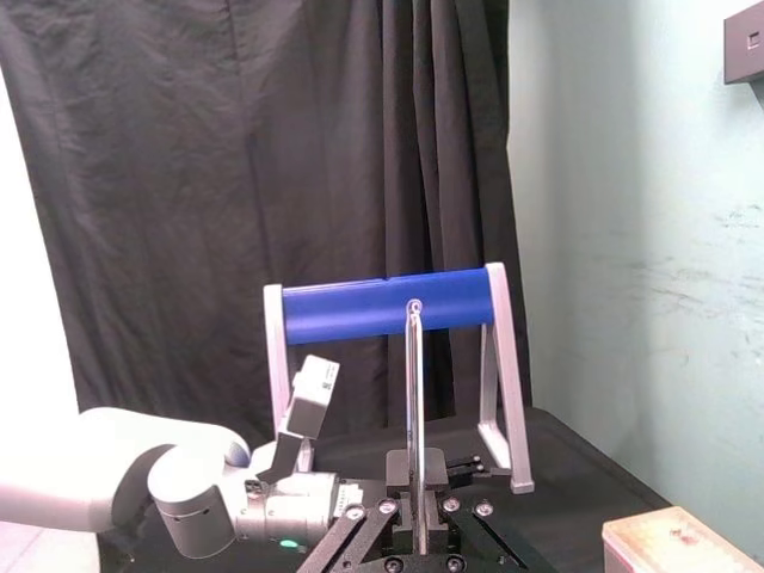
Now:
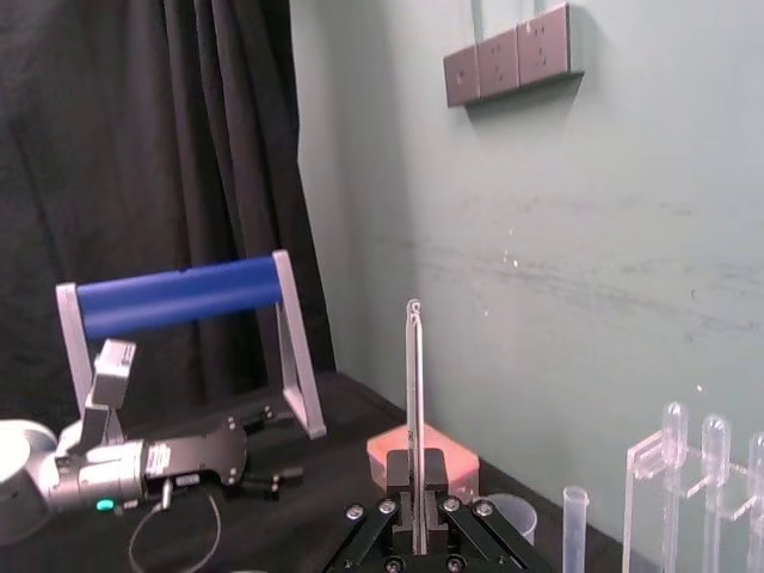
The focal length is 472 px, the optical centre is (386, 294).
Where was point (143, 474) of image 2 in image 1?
[331, 517]
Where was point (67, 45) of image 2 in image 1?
[295, 66]
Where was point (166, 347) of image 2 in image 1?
[355, 357]
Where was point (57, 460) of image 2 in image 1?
[247, 484]
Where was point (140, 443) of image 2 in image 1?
[331, 478]
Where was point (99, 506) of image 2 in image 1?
[283, 543]
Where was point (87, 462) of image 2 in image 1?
[276, 491]
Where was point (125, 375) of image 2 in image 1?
[325, 403]
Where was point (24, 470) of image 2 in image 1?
[216, 487]
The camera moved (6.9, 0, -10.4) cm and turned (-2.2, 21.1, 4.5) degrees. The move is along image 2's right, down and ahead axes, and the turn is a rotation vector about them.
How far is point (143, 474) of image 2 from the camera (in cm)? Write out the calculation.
Same point in image 1: (331, 517)
Lens distortion: small
Corrected for the turn = (331, 517) rotated by (2.2, -21.1, -4.5) degrees = (161, 530)
Disparity in y = 530 − 474 = 56 px
Pixels from centre = 530 − 294 = 236 px
Depth = (focal length × move down − pixels from centre × move ahead) ÷ disparity = (472 × 0 − 236 × (-10.4)) ÷ 56 = (0 − (-2454.4)) ÷ 56 = 2454.4 ÷ 56 = 43.8 cm
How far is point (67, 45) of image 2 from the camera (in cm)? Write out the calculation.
Same point in image 1: (295, 66)
Lens distortion: small
Corrected for the turn = (295, 66) rotated by (2.2, -21.1, -4.5) degrees = (63, 19)
Disparity in y = 19 − 45 = -26 px
Pixels from centre = 19 − 294 = -275 px
Depth = (focal length × move down − pixels from centre × move ahead) ÷ disparity = (472 × 0 − (-275) × (-10.4)) ÷ (-26) = (0 − 2860) ÷ (-26) = -2860 ÷ (-26) = 110.0 cm
